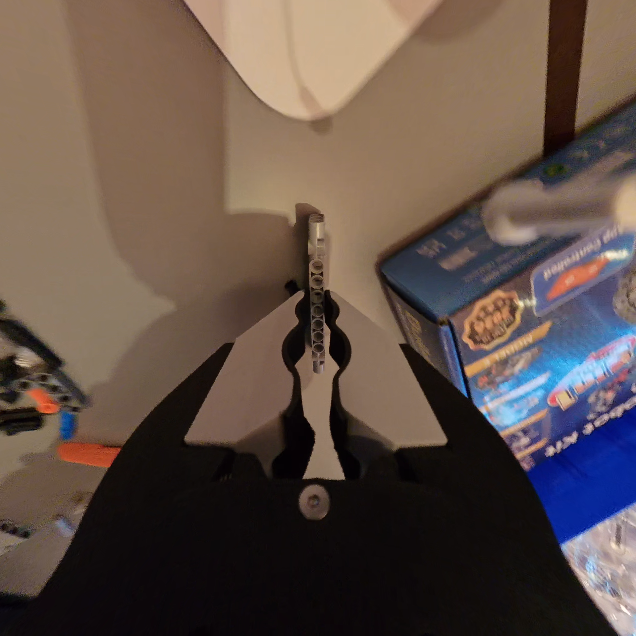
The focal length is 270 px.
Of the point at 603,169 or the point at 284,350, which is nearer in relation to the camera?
the point at 284,350

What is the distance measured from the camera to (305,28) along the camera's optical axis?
0.101 m

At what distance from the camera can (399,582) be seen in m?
0.041

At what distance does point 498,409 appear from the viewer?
0.536ft

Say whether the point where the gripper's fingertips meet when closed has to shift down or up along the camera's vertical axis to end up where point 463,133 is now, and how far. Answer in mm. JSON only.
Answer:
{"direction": "up", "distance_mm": 80}

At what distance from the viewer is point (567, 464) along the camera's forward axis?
0.793 feet

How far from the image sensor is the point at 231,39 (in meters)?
0.097

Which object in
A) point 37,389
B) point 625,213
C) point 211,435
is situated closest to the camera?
point 211,435

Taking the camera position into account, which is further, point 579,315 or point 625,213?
point 579,315

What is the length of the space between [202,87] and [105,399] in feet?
0.548

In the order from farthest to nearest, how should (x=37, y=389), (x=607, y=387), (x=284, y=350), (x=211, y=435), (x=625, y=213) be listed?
(x=607, y=387), (x=37, y=389), (x=625, y=213), (x=284, y=350), (x=211, y=435)

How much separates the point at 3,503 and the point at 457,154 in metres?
0.349

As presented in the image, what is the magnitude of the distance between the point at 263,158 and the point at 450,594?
145 mm

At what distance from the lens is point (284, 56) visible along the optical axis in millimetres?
103

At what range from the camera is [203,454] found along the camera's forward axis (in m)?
0.061

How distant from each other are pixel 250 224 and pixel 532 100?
0.161m

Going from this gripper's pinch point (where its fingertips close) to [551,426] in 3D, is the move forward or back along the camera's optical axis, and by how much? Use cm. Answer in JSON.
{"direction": "forward", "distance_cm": 4.2}

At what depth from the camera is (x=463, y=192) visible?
0.153 m

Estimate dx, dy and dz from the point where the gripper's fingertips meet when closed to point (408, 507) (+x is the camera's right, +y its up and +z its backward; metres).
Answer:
(0.016, -0.050, 0.104)

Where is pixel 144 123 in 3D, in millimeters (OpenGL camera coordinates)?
(-67, 75, -104)

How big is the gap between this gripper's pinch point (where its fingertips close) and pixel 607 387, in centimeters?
21.3

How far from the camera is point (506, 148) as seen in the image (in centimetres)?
14.8

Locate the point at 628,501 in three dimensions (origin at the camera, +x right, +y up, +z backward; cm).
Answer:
(24.3, -14.4, -20.9)

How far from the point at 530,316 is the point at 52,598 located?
0.172 meters

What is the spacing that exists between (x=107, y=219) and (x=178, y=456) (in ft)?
0.359

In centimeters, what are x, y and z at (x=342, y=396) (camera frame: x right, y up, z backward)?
(0.7, -2.2, -7.5)
